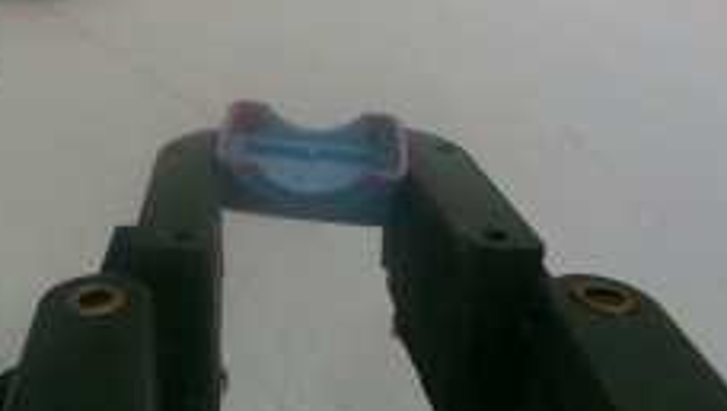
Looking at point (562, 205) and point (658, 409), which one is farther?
point (562, 205)

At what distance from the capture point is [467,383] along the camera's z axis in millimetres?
73

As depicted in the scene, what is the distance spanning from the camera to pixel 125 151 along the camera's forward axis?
18.5 cm

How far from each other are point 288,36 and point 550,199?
0.330 ft

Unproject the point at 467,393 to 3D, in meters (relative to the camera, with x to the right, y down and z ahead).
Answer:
(0.010, 0.018, 0.073)

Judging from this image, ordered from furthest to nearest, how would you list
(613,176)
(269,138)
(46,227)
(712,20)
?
(712,20) → (613,176) → (46,227) → (269,138)

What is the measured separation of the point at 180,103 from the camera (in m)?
0.20

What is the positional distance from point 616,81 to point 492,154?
0.08 metres

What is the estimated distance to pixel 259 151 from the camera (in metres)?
0.08

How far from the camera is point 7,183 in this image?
167 millimetres

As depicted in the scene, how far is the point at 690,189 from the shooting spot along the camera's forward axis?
0.25 m

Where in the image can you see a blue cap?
(310, 160)

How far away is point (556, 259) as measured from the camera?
0.21m

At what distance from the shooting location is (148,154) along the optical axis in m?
0.19

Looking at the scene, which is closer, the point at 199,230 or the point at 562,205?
the point at 199,230

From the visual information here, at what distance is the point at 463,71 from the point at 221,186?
0.616 feet

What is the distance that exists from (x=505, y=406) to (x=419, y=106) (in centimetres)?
16.9

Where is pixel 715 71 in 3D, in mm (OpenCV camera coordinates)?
(139, -55, 300)
